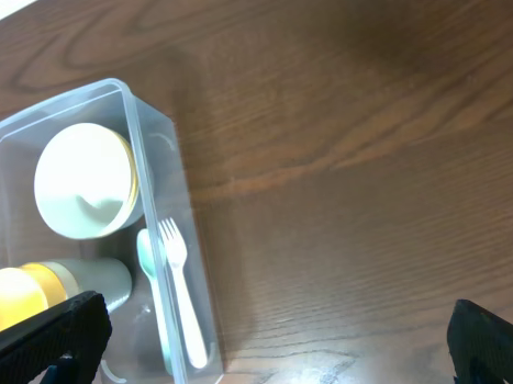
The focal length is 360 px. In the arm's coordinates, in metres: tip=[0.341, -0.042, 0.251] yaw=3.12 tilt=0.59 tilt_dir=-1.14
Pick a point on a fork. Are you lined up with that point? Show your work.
Fork: pixel (175, 246)
Spot straight below the gripper: (350, 256)
Gap right in the picture ~ -0.187 m
Gap up in the picture ~ 0.006 m
Picture right, in the arm's axes = (cos(yaw), sin(yaw)) = (cos(3.12), sin(3.12)) = (-1.000, 0.022)
Picture up, in the arm's axes = (-sin(yaw), cos(yaw)) = (-0.022, -1.000)
Move = gap right * picture right + gap up * picture up = -0.187 * (-1.000, 0.022) + 0.006 * (-0.022, -1.000) = (0.187, -0.010) m
New position = tip + move = (0.341, -0.042) + (0.187, -0.010) = (0.528, -0.052) m
Distance to move = sqrt(0.187**2 + (-0.010)**2) = 0.187 m
Lined up (within 0.02 m)? 0.187 >= 0.02, so no
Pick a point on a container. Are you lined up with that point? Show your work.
Container: pixel (102, 103)
Spot straight below the gripper: (350, 256)
Gap right in the picture ~ -0.219 m
Gap up in the picture ~ 0.141 m
Picture right, in the arm's axes = (cos(yaw), sin(yaw)) = (cos(3.12), sin(3.12)) = (-1.000, 0.022)
Picture up, in the arm's axes = (-sin(yaw), cos(yaw)) = (-0.022, -1.000)
Move = gap right * picture right + gap up * picture up = -0.219 * (-1.000, 0.022) + 0.141 * (-0.022, -1.000) = (0.216, -0.146) m
New position = tip + move = (0.341, -0.042) + (0.216, -0.146) = (0.557, -0.188) m
Distance to move = sqrt(0.216**2 + (-0.146)**2) = 0.261 m
Lined up (within 0.02 m)? 0.261 >= 0.02, so no
